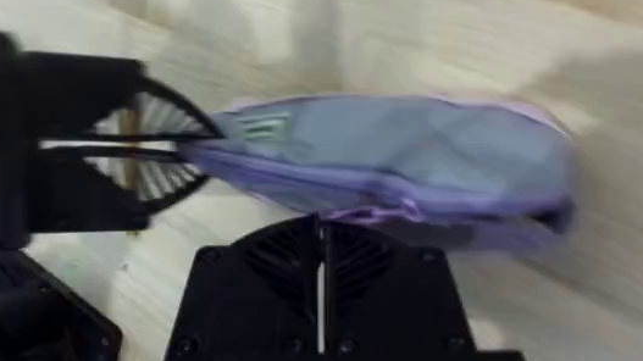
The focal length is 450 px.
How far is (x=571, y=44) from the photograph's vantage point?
0.238m

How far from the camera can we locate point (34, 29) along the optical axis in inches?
16.68

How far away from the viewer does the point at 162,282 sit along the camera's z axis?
39.9 centimetres

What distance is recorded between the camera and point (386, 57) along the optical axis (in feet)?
0.921

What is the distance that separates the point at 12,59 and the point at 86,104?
34 mm

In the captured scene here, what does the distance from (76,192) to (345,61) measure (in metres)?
0.177

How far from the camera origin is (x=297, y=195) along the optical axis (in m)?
0.223

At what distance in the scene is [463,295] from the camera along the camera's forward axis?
0.282 meters

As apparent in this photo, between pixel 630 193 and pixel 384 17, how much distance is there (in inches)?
6.63

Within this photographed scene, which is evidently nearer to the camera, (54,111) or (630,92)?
(54,111)

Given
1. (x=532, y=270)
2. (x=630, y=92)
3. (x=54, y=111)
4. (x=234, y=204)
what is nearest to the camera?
(x=54, y=111)

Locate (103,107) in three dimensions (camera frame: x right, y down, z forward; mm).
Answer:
(-107, -36, 218)

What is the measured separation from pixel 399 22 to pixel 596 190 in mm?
147

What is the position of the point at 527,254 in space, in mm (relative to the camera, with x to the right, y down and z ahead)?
(121, 43, 262)

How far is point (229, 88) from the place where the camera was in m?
0.336

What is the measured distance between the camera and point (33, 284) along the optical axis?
0.463 meters

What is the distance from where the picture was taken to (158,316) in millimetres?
409

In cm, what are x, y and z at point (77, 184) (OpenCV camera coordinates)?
(-11.6, 0.2, 21.1)

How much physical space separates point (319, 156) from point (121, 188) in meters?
0.100

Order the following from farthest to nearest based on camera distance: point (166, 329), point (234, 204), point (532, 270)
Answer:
point (166, 329), point (234, 204), point (532, 270)

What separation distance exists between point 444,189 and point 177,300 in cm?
29.7

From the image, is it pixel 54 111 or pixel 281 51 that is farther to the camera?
pixel 281 51

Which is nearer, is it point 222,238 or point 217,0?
point 217,0
